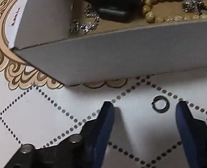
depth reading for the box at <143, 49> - 9.0 cm
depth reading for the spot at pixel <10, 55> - 18.7 cm
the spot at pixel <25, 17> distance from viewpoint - 9.7 cm
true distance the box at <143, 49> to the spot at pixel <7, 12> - 23.1 cm
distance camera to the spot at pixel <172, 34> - 7.5 cm
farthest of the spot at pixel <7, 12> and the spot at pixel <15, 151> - The spot at pixel <7, 12>
